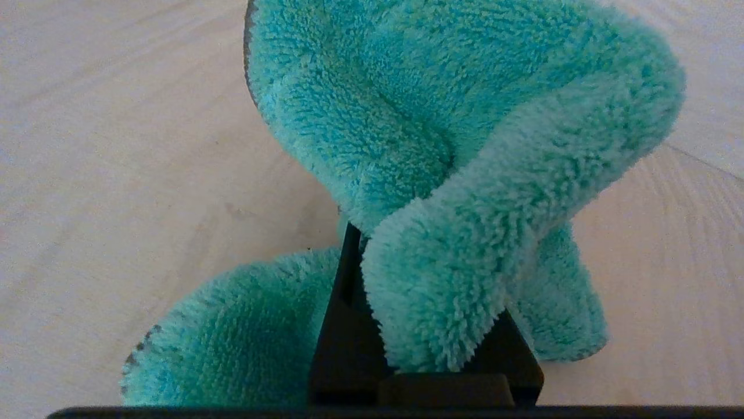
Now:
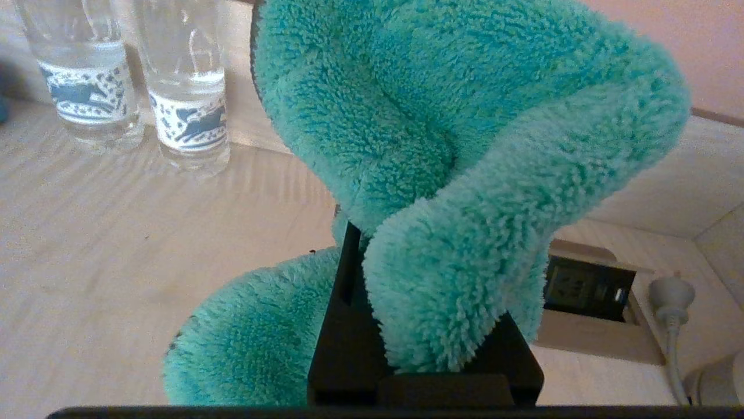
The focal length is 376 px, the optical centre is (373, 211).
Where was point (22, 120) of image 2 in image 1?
out of view
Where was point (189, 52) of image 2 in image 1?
out of view
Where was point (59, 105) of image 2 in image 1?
out of view
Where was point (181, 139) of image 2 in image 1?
out of view
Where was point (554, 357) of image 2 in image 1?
out of view
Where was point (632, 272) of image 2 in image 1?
out of view
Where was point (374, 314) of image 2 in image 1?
on the gripper
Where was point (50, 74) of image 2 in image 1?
out of view
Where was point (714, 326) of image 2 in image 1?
out of view
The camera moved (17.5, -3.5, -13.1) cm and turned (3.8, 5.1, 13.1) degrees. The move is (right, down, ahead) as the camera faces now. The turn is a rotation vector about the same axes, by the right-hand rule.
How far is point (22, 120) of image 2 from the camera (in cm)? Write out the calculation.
In image 1: out of view, so can't triangulate
Depth by eye ≈ 35.9 cm
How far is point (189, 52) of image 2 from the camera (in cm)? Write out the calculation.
In image 1: out of view, so can't triangulate
Depth by eye ≈ 28.9 cm
